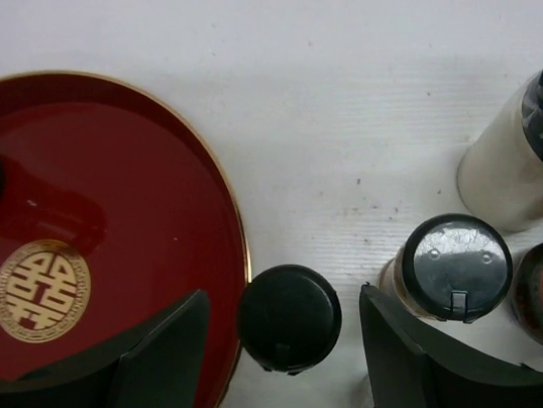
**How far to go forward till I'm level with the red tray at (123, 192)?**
12.7 cm

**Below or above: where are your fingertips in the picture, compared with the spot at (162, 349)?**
above

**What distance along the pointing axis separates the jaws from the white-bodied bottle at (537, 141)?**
5.9 cm

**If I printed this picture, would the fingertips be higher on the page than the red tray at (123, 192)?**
no

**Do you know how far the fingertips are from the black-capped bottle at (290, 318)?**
0.9 cm

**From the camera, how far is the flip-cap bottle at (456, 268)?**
14.8 cm

